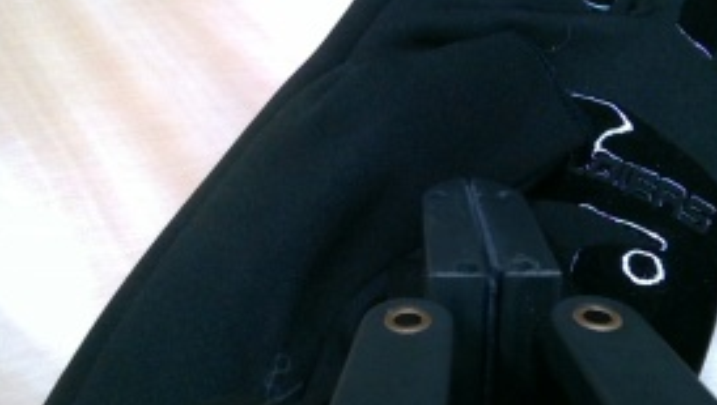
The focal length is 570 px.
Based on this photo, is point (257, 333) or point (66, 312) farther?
point (66, 312)

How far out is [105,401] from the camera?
0.092 metres

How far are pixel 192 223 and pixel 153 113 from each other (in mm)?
47

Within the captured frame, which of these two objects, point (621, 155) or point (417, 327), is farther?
point (621, 155)

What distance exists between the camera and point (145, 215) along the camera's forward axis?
0.130 meters

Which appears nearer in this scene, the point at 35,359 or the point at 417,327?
the point at 417,327

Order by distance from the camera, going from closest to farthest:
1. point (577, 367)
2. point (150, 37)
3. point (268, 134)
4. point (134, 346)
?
point (577, 367)
point (134, 346)
point (268, 134)
point (150, 37)

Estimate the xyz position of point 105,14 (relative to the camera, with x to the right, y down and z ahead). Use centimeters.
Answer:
(-6.4, -4.8, 15.1)

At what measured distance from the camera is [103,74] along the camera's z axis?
0.472 feet

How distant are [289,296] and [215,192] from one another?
0.026 m

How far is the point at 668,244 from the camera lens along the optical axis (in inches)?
3.81

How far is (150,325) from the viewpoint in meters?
0.096

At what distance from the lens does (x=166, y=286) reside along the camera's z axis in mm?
98

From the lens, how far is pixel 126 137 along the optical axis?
0.451ft

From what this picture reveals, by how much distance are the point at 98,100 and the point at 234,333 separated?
0.254ft

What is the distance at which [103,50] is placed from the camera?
0.147 meters

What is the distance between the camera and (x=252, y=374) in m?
0.094

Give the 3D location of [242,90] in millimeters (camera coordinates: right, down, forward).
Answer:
(-28, -27, 140)

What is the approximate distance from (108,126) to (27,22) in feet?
0.129

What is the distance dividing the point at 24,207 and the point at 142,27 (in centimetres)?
5.2

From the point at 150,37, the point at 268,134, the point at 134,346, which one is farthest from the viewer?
the point at 150,37

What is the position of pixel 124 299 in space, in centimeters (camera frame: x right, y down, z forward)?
(-4.1, 1.7, 10.7)

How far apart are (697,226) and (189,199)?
0.318 ft
